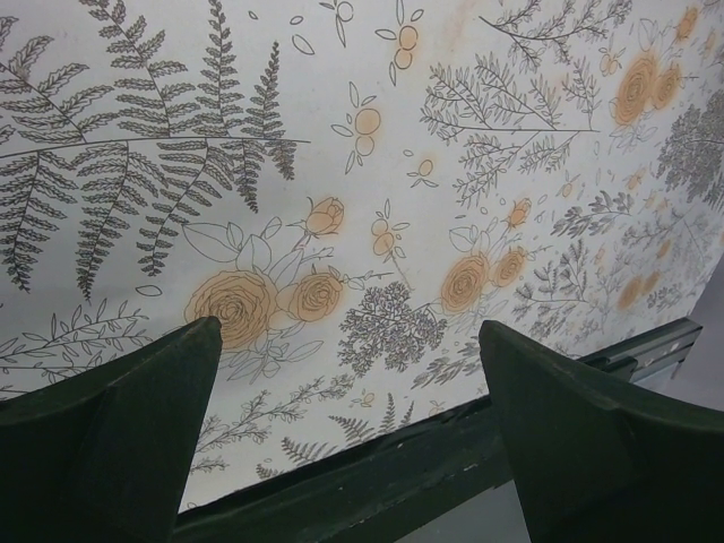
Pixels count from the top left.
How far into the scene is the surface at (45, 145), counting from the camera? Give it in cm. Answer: 12.9
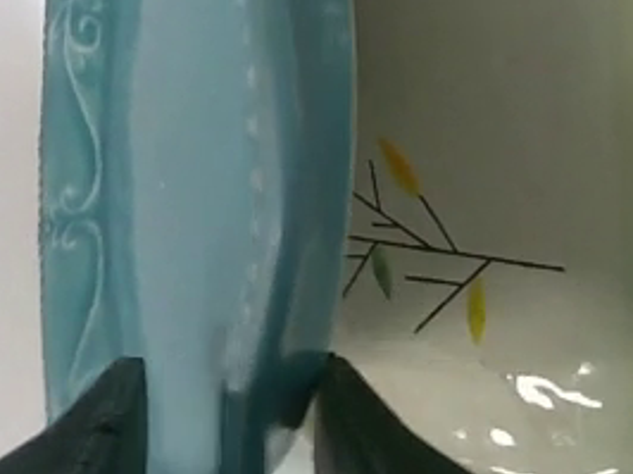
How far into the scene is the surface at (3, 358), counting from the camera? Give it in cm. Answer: 28.7
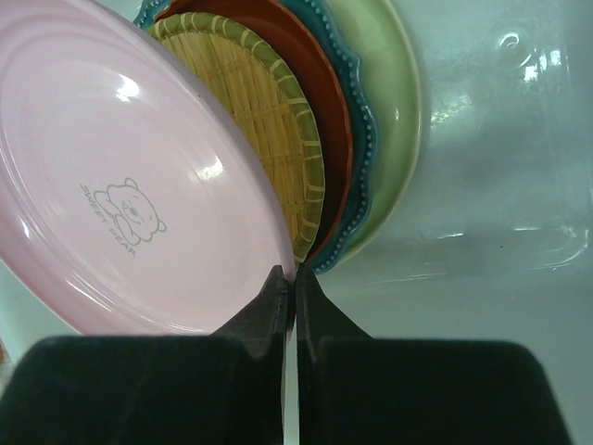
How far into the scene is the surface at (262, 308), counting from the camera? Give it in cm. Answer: 9.7
